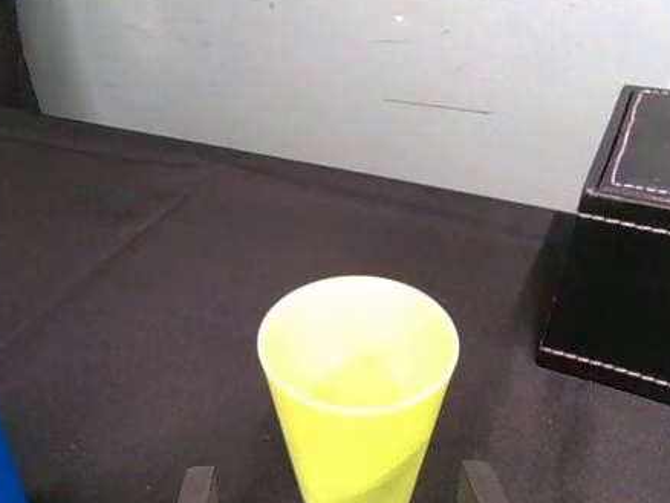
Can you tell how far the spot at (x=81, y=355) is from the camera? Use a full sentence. The scene depth at the spot at (x=81, y=355) is 11.9 inches.
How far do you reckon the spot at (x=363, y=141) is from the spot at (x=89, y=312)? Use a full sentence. The estimated distance from the spot at (x=89, y=312) to the spot at (x=363, y=141) is 18.9 inches.
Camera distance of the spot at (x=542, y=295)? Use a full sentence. In camera coordinates, the spot at (x=542, y=295) has a depth of 13.3 inches.
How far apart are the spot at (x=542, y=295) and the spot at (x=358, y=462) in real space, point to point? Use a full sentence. The spot at (x=358, y=462) lies at a distance from the spot at (x=542, y=295) of about 7.5 inches.
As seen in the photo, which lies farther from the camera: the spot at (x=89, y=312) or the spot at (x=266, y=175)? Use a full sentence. Of the spot at (x=89, y=312) and the spot at (x=266, y=175), the more distant from the viewpoint is the spot at (x=266, y=175).
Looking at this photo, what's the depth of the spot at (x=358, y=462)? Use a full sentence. Measured from the camera, the spot at (x=358, y=462) is 7.2 inches away.
